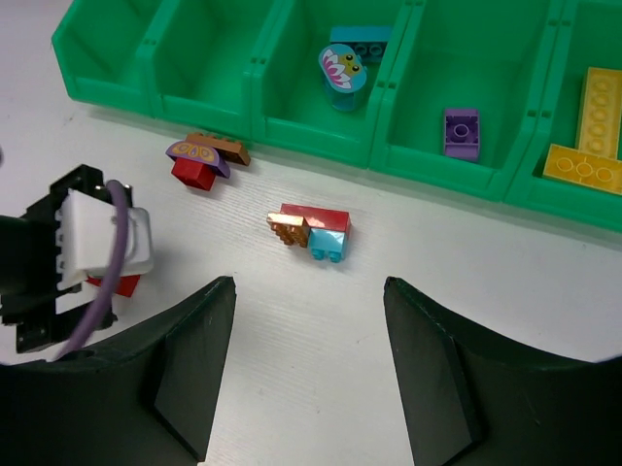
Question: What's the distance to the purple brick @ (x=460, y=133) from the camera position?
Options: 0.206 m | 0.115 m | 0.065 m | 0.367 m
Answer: 0.367 m

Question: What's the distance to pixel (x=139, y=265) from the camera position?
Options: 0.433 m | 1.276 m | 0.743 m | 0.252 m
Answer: 0.252 m

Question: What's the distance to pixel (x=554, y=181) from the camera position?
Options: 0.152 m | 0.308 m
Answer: 0.308 m

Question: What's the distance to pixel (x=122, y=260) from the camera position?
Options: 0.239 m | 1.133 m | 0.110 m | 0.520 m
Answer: 0.239 m

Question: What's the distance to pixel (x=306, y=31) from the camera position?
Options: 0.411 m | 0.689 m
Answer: 0.411 m

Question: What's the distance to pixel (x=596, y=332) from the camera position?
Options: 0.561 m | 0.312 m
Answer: 0.312 m

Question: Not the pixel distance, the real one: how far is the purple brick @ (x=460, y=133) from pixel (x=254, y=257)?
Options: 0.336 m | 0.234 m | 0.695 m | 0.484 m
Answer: 0.234 m

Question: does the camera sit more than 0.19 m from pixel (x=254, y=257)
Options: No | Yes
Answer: Yes

